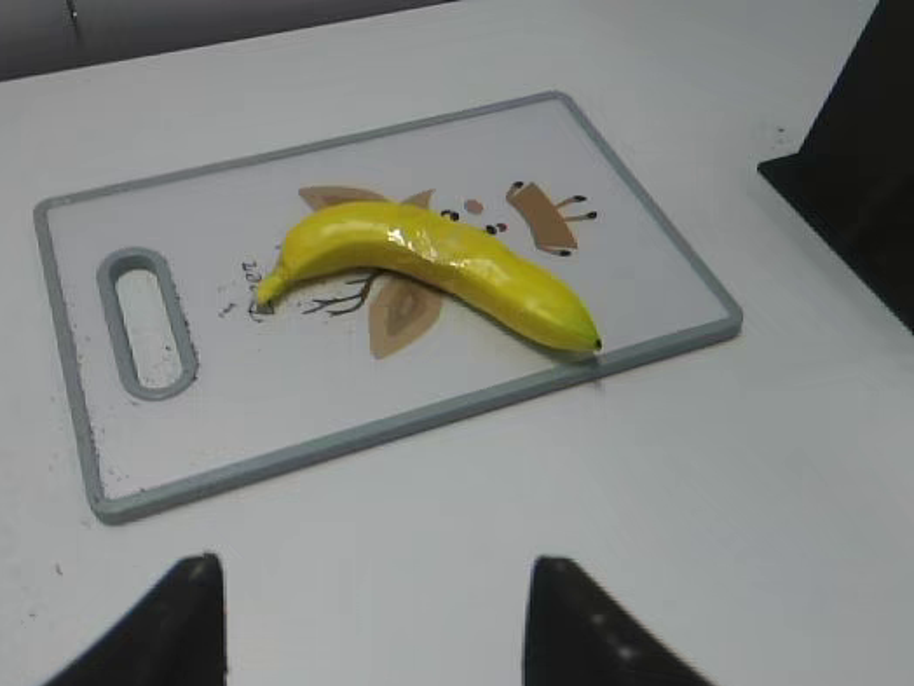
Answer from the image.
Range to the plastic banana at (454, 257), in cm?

It's 46cm away.

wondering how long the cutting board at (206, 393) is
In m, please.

It's about 0.36m long.

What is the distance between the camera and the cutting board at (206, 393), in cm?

About 45cm from the camera.

